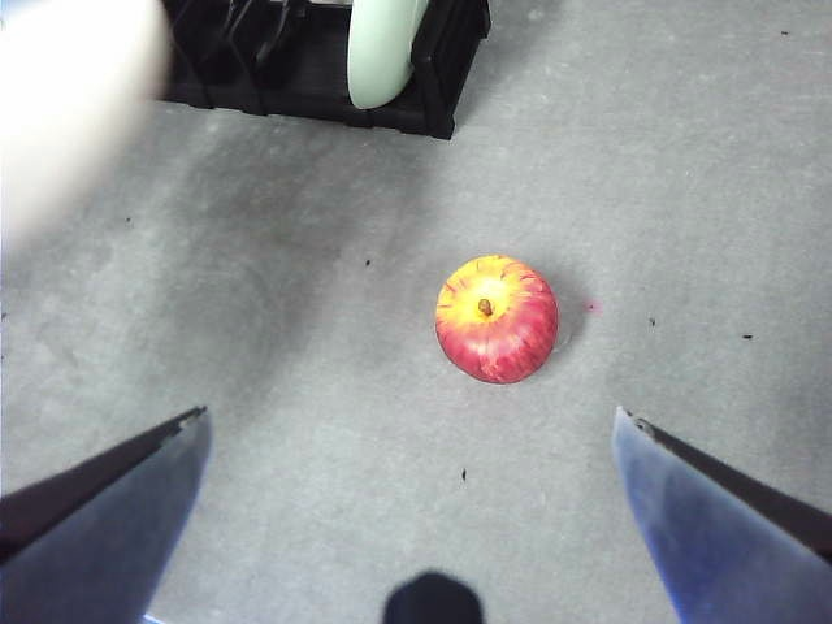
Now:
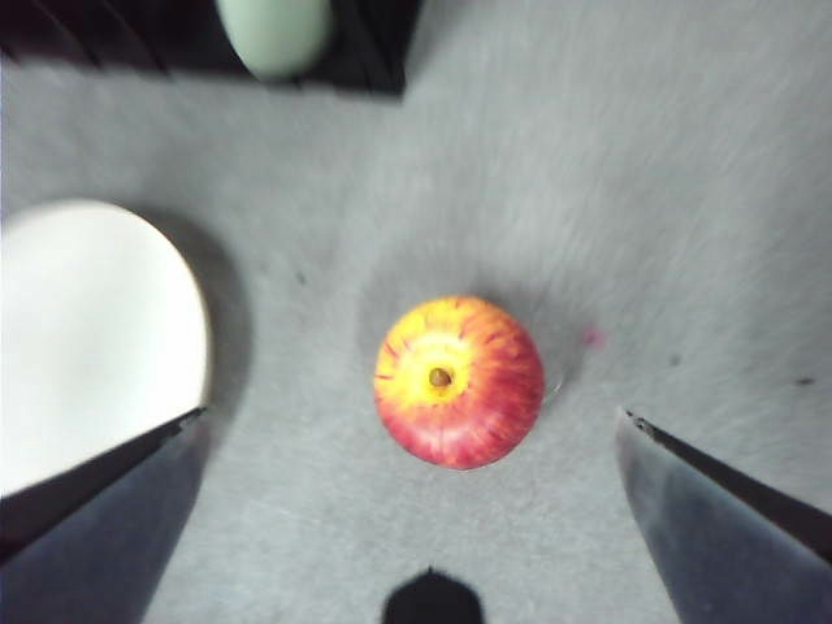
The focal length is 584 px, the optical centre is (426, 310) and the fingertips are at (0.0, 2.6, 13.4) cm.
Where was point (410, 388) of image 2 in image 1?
[464, 312]
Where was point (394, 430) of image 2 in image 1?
[449, 344]
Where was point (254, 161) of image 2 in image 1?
[332, 178]
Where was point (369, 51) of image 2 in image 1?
[434, 92]
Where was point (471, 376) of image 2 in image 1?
[509, 302]
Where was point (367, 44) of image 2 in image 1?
[433, 86]
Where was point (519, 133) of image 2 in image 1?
[539, 163]
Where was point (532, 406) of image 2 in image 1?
[551, 329]
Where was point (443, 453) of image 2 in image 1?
[488, 355]
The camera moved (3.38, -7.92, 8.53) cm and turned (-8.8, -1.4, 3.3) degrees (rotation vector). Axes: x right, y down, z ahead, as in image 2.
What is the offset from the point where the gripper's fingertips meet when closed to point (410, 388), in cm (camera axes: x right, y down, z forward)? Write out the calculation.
Match in image 1: (464, 312)
Lens distortion: small
Without the rotation = (464, 312) rotated by (8.8, 1.4, -3.3) degrees = (476, 219)
Disparity in y = 219 − 388 = -169 px
Pixels from centre = 219 − 310 = -91 px
Depth = (focal length × move down − pixels from centre × move ahead) / disparity = (584 × (-7.92) − (-91) × 8.53) / (-169) = (-4625.28 − (-776.23)) / (-169) = -3849.05 / (-169) = 22.8 cm
Right of the camera = (x − centre x) × depth / focal length = (410 − 426) × 22.8 / 584 = -0.6 cm
Down from the camera = (y − centre y) × depth / focal length = (388 − 310) × 22.8 / 584 = 3.0 cm
From the fingertips = (right, down, depth) − fingertips = (-0.6, 3.0, 22.8) − (0.0, 2.6, 13.4) = (-0.6, 0.4, 9.4) cm
Is that point where the fingertips would close? no
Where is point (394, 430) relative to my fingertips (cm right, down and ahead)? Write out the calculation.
Match in image 1: (449, 344)
Lens distortion: small
Without the rotation = (449, 344) rotated by (8.8, 1.4, -3.3) degrees = (463, 252)
Disparity in y = 252 − 430 = -178 px
Pixels from centre = 252 − 310 = -58 px
Depth = (focal length × move down − pixels from centre × move ahead) / disparity = (584 × (-7.92) − (-58) × 8.53) / (-178) = (-4625.28 − (-494.74)) / (-178) = -4130.54 / (-178) = 23.2 cm
Right of the camera = (x − centre x) × depth / focal length = (394 − 426) × 23.2 / 584 = -1.3 cm
Down from the camera = (y − centre y) × depth / focal length = (430 − 310) × 23.2 / 584 = 4.8 cm
From the fingertips = (right, down, depth) − fingertips = (-1.3, 4.8, 23.2) − (0.0, 2.6, 13.4) = (-1.3, 2.2, 9.8) cm
Is that point where the fingertips would close? no
